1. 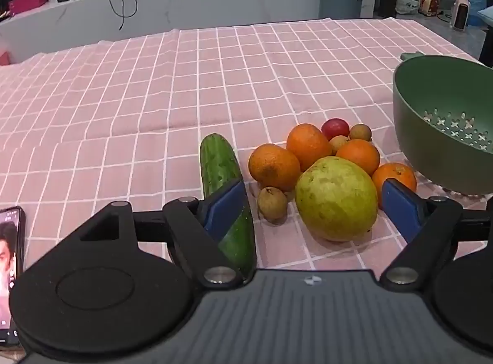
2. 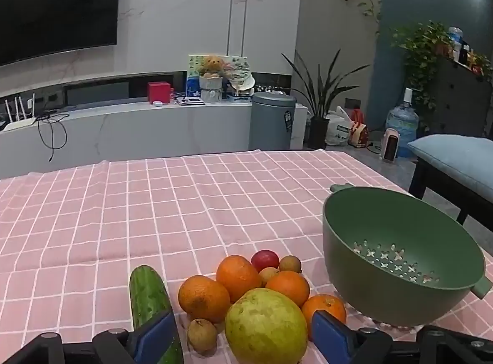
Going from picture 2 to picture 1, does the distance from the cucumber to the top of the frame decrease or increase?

decrease

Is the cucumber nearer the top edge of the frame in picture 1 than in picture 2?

yes

